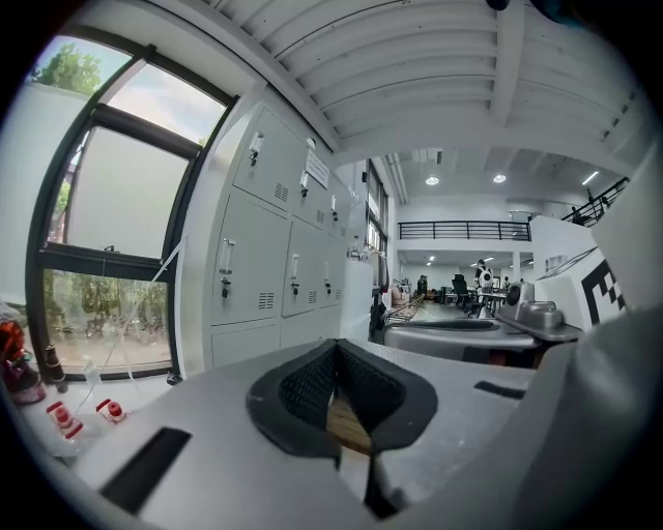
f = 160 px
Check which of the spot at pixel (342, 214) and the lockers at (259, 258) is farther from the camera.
Farther: the spot at pixel (342, 214)
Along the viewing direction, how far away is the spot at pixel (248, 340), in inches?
19.4 inches.
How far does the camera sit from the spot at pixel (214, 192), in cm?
The camera is 42.1 centimeters from the spot at pixel (214, 192).
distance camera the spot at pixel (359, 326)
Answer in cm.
Estimated at 133.4 centimeters.
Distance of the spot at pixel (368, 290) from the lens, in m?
Estimated at 1.497 meters.
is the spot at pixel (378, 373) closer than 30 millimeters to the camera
no
